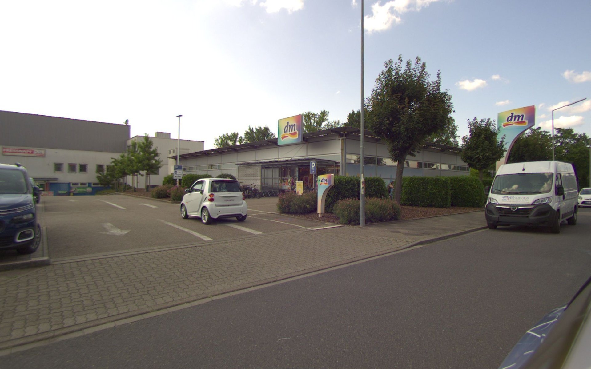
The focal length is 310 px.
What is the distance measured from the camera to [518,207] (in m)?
10.2

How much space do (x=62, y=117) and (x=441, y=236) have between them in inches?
2395

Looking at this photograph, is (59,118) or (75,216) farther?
(59,118)

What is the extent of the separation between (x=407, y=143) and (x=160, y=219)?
1131 cm

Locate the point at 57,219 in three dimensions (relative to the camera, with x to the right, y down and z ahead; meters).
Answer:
(-8.62, 1.36, 11.26)

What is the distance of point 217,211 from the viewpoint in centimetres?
1018

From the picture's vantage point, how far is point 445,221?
12346 mm

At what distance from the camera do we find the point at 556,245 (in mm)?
7726

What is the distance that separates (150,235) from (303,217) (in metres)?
5.95

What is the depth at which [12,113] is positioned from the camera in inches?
1847

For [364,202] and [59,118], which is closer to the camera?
[364,202]

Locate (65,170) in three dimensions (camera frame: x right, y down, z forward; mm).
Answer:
(-38031, -1741, 51287)

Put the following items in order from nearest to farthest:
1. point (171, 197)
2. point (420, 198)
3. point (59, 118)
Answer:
point (420, 198) < point (171, 197) < point (59, 118)

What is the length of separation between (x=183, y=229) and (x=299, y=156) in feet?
55.2

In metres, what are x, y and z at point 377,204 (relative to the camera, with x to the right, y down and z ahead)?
(3.31, 0.86, 11.78)

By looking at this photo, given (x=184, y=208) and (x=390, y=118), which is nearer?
(x=184, y=208)

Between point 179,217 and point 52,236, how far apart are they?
4.44 meters

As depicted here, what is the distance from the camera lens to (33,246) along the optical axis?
6.14 m

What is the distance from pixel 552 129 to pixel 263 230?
5938cm

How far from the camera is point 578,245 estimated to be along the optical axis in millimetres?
7711

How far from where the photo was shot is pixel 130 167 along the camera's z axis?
107ft

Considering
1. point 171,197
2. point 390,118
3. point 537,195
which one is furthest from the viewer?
point 171,197

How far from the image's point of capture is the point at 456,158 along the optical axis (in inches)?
1310
